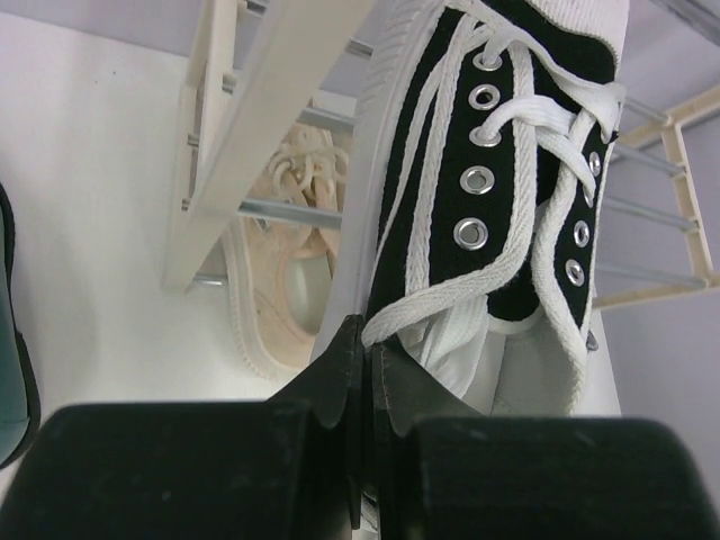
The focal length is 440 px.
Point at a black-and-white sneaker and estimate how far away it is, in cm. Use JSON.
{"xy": [491, 101], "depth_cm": 12.9}
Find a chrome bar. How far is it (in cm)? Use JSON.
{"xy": [666, 216], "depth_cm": 39.8}
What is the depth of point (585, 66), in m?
0.15
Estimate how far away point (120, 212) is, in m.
0.35
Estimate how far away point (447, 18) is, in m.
0.14
